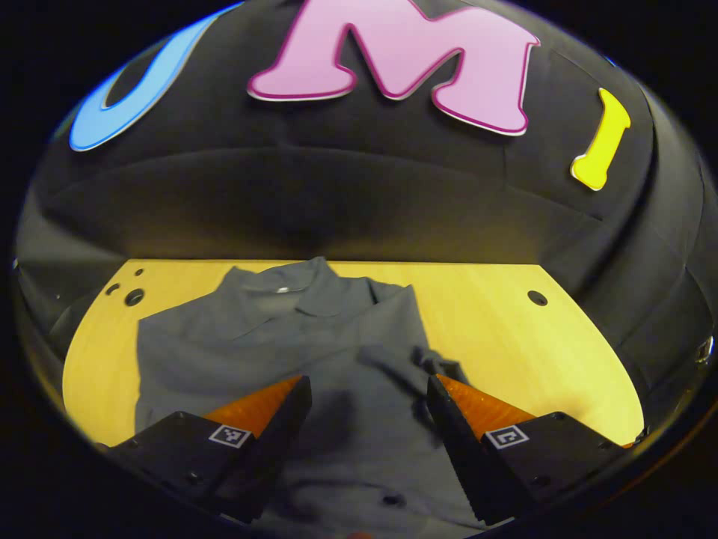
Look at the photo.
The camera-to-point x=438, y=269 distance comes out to 467 millimetres.
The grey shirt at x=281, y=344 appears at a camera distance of 290 millimetres.
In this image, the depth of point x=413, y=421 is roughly 201 millimetres.
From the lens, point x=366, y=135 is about 240 millimetres away.
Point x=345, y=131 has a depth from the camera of 235 millimetres.
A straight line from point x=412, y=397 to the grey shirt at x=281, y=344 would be 181 millimetres long.
